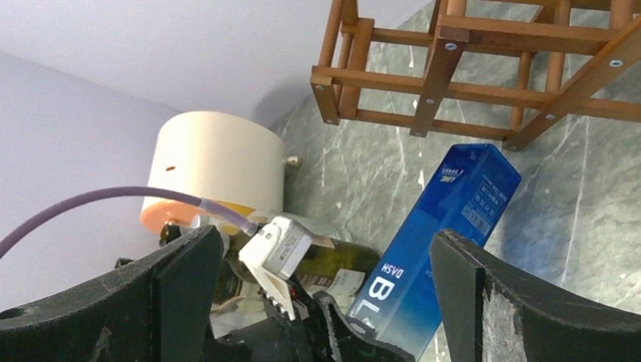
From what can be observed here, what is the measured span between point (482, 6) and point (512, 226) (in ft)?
0.976

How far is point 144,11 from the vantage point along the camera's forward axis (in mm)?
730

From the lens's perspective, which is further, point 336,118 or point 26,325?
point 336,118

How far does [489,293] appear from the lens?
0.088 m

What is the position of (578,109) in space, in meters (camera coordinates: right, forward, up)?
(0.222, 0.360, 0.062)

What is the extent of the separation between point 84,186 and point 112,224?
0.087m

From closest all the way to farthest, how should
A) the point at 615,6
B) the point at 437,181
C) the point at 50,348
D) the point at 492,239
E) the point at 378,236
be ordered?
the point at 50,348, the point at 615,6, the point at 437,181, the point at 492,239, the point at 378,236

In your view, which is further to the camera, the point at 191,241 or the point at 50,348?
the point at 191,241

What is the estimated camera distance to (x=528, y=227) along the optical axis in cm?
44.2

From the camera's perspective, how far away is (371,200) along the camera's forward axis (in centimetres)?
65.9

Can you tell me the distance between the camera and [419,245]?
1.282ft

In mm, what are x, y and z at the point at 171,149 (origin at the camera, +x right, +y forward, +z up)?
(-247, 731, 53)

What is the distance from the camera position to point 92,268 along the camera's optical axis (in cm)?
79.5

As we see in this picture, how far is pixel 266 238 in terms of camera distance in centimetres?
32.9

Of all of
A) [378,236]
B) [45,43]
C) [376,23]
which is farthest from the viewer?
[45,43]

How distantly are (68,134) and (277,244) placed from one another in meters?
0.710

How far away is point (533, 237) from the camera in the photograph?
1.429 feet

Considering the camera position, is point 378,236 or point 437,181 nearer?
point 437,181

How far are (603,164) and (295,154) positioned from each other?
59.0cm

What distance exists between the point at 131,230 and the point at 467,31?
765 millimetres

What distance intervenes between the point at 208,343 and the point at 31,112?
0.741 m

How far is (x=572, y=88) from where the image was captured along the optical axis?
0.309 meters

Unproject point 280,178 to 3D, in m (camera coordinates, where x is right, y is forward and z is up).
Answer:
(-0.073, 0.803, 0.005)
